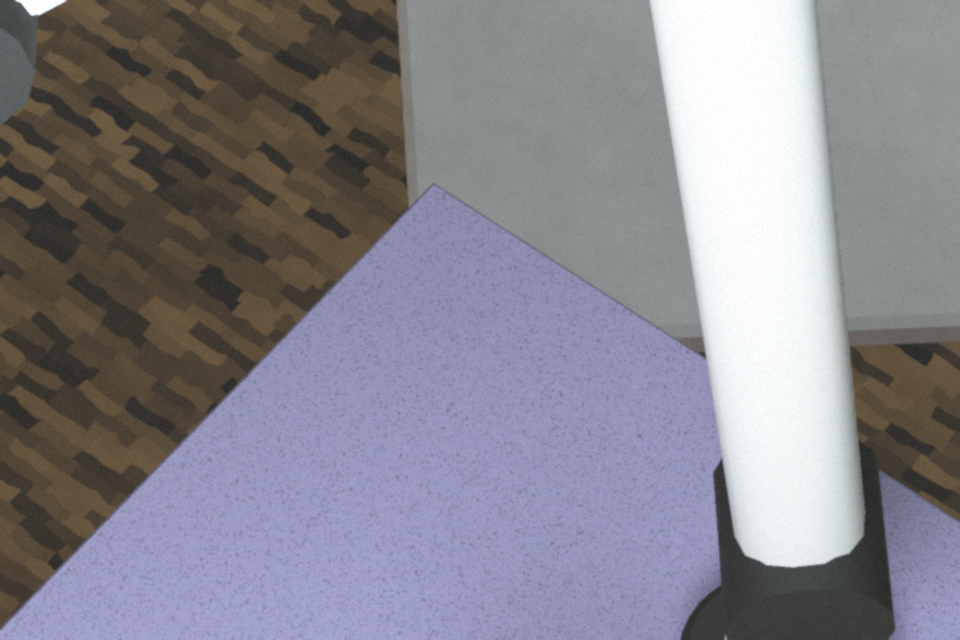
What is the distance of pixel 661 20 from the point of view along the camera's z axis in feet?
3.690

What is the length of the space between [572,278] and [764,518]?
1.072 ft

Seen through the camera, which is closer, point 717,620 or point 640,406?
point 717,620

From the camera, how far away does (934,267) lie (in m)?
2.196

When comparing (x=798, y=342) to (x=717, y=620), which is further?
(x=717, y=620)

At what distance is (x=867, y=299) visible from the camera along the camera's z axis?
85.91 inches

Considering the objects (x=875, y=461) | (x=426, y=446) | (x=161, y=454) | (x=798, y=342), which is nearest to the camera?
(x=798, y=342)

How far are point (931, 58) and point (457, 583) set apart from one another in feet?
2.700

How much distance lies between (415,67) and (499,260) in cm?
61.1

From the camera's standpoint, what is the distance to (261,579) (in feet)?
5.205

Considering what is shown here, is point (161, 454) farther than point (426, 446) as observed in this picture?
Yes

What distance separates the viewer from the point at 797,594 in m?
1.401

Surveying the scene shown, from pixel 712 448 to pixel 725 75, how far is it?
521 millimetres

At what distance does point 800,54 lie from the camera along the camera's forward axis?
3.719ft

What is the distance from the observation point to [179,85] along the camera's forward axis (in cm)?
284.4

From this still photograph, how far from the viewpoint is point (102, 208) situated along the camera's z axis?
277.4 centimetres

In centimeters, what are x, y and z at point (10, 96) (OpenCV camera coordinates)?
(-14.6, -6.9, 106.7)

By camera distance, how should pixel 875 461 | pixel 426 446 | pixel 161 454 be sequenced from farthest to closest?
1. pixel 161 454
2. pixel 426 446
3. pixel 875 461

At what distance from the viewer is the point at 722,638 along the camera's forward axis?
1.533 m

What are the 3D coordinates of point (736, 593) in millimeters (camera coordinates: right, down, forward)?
(106, 113, 1417)

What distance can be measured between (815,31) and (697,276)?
0.149 metres

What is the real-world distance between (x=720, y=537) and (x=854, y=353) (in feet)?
4.192

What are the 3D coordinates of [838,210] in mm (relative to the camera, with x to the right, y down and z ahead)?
(231, -71, 2220)
